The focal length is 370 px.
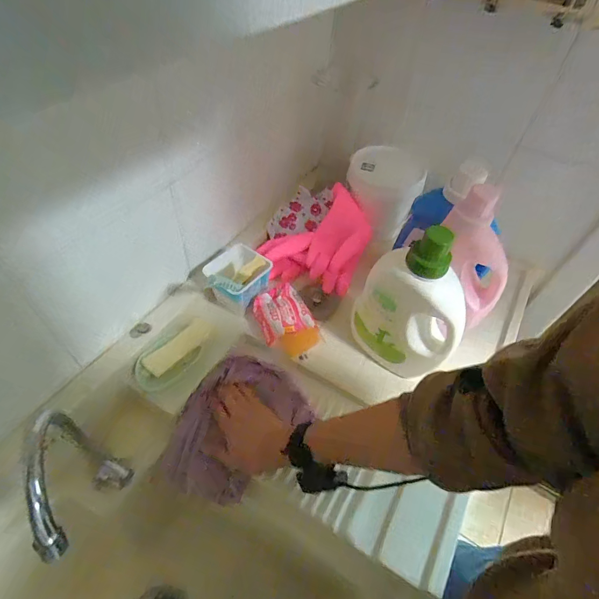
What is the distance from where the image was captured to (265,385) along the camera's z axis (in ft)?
2.097

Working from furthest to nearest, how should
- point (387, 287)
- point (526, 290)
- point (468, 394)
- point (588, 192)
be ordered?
point (526, 290)
point (588, 192)
point (387, 287)
point (468, 394)

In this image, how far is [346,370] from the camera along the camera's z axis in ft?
2.174

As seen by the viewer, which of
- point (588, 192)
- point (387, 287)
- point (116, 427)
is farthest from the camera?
point (588, 192)

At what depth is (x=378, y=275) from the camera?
0.569m

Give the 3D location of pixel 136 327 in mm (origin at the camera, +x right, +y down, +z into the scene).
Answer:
(-282, 49, 642)

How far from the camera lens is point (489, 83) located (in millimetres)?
707

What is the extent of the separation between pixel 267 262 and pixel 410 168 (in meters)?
0.403

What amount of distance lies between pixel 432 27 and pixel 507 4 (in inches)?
4.46

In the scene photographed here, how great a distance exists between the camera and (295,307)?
2.267 feet

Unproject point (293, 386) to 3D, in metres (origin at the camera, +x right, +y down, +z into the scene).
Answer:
(-0.010, 0.150, 0.640)

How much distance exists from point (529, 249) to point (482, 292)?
0.335 m

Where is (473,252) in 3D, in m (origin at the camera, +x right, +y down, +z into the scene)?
(0.273, -0.074, 0.584)

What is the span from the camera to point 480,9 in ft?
1.890

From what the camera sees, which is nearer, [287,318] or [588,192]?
[287,318]

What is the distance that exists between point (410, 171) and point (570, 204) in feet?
1.080

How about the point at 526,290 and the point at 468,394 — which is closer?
the point at 468,394

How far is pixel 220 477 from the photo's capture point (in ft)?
1.836

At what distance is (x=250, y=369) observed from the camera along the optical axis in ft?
2.145

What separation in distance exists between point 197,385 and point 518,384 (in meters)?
0.488

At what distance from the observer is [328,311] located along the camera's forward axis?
2.403 ft

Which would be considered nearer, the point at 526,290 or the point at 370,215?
the point at 370,215

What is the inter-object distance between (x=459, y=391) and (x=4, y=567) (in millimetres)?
692
